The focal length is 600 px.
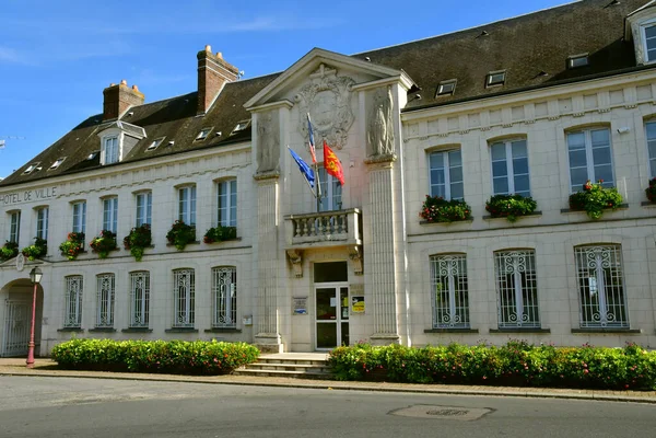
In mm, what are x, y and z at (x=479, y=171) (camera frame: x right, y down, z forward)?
(3819, -1199, 15117)

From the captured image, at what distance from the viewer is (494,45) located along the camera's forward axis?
688 inches

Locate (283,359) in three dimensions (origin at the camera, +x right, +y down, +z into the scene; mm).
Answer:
(-1122, 3560, 15188)

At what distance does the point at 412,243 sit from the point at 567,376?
5.28m

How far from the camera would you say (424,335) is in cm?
1506

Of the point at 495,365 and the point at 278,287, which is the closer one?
the point at 495,365

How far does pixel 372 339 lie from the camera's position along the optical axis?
15.2 metres

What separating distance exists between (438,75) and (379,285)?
6.48 meters

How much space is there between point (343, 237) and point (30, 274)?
11.6 meters

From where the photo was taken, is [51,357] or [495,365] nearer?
[495,365]

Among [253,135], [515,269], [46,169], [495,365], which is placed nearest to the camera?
[495,365]

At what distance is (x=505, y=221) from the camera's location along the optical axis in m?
14.6

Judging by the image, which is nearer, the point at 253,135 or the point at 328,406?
the point at 328,406

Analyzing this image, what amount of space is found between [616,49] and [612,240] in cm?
498

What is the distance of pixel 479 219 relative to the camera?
49.1ft

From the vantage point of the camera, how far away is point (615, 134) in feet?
45.4

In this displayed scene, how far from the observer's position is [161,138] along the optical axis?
21.8 meters

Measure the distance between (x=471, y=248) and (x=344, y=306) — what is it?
3.81m

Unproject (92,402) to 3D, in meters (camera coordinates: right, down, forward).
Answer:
(-4.28, 3.33, 10.90)

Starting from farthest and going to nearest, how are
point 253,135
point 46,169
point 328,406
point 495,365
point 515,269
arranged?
point 46,169
point 253,135
point 515,269
point 495,365
point 328,406

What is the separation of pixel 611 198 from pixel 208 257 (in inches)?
452

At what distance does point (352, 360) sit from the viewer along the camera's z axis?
1328 cm

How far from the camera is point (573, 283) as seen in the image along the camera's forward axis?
13.8m
